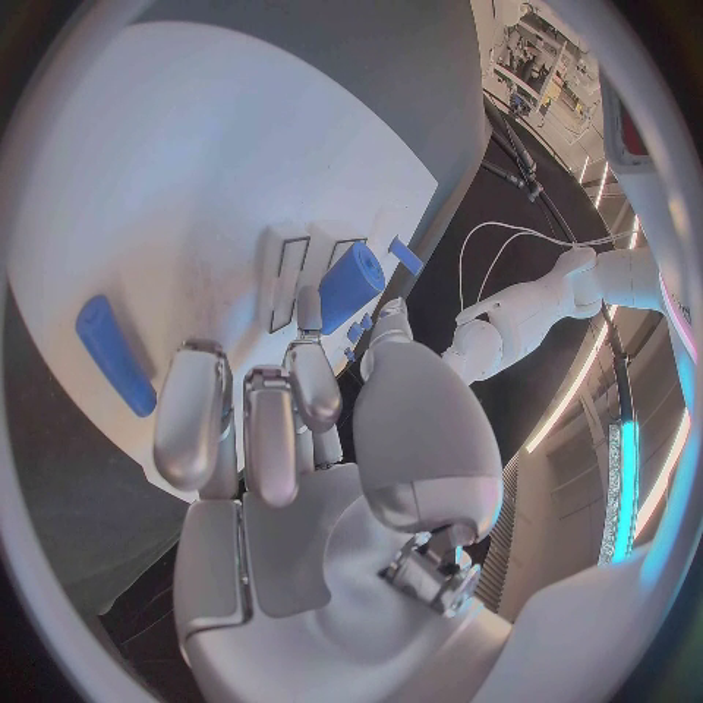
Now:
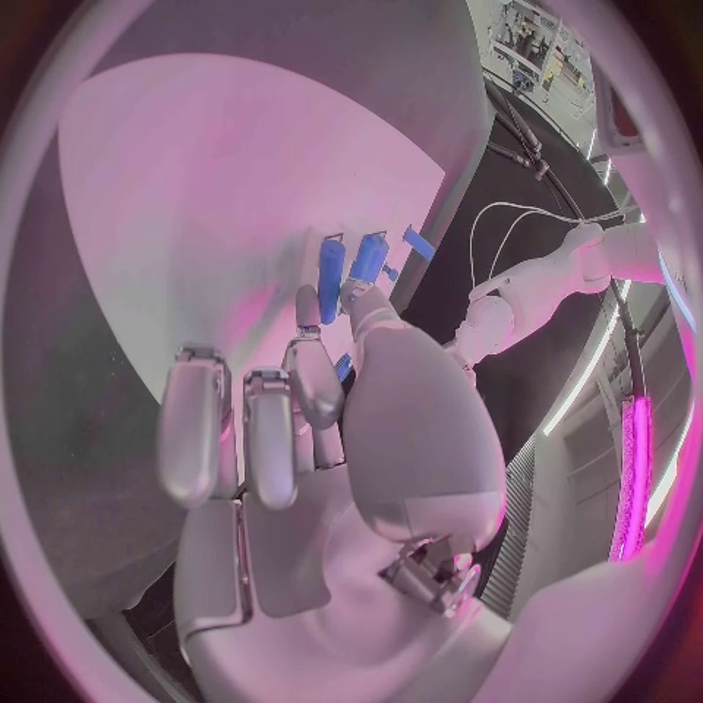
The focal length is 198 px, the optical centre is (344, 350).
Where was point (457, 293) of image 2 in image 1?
[444, 315]
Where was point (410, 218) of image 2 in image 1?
[397, 229]
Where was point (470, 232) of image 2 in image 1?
[461, 250]
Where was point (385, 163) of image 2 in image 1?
[370, 159]
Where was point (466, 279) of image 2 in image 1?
[454, 299]
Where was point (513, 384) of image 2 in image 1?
[498, 405]
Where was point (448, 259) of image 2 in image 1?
[437, 277]
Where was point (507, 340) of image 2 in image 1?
[496, 364]
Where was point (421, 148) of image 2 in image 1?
[413, 150]
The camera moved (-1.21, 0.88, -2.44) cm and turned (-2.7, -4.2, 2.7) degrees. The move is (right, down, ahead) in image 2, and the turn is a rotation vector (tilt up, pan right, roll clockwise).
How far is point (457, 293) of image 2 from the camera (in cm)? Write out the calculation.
In image 1: (444, 315)
Lens distortion: too large to triangulate
Estimated depth ≈ 68.0 cm
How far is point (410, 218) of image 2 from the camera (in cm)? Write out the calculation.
In image 1: (397, 229)
Lens distortion: too large to triangulate
Estimated depth ≈ 23.4 cm
